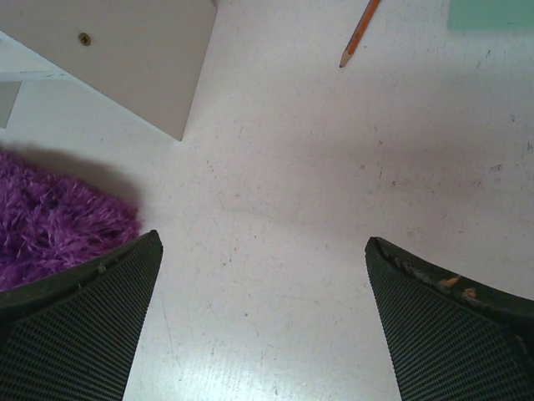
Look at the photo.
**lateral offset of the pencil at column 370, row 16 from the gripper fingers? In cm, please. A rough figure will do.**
8 cm right

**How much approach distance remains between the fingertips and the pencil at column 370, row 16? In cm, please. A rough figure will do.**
about 21 cm

